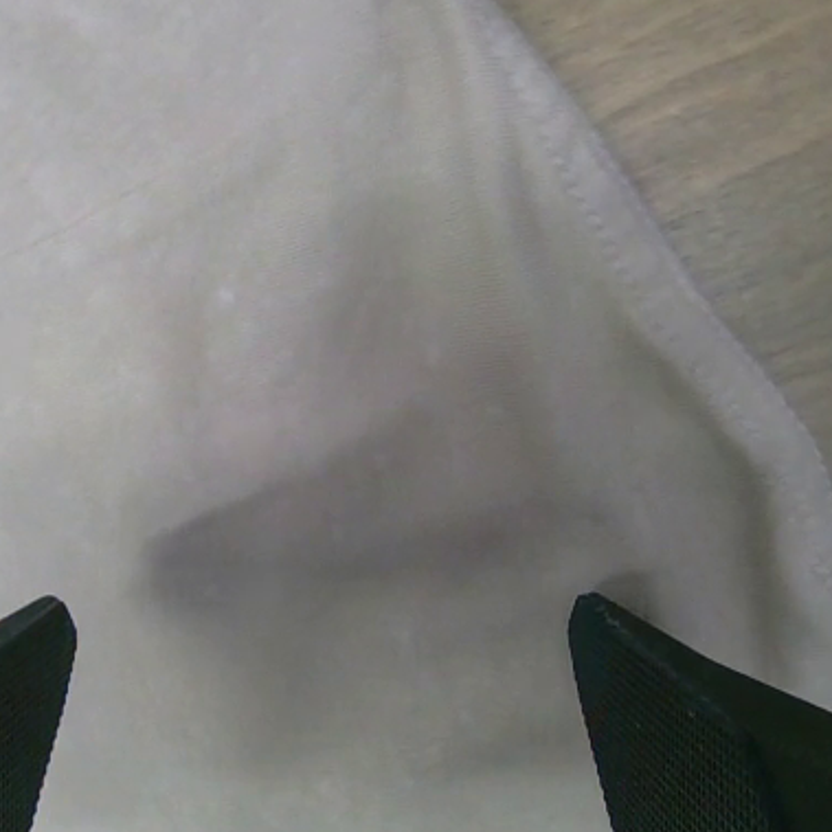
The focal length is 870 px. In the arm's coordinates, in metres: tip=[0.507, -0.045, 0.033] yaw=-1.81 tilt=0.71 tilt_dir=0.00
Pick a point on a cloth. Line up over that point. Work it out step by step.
Cloth: at (229, 310)
Going straight down, the gripper lands at: (337, 587)
Gap right in the picture ≈ -0.019 m
Gap up in the picture ≈ 0.052 m
Picture right, in the arm's axes = (cos(yaw), sin(yaw)) = (cos(-1.81), sin(-1.81)) = (-0.237, -0.972)
Picture up, in the arm's axes = (-sin(yaw), cos(yaw)) = (0.972, -0.237)
Move = gap right × picture right + gap up × picture up = -0.019 × (-0.237, -0.972) + 0.052 × (0.972, -0.237) = (0.055, 0.006) m
Target = tip + move = (0.507, -0.045) + (0.055, 0.006) = (0.562, -0.039) m
Length of the move = √(0.055² + 0.006²) = 0.055 m
Lined up before the move (within 0.02 m)? 0.055 ≥ 0.02, so no
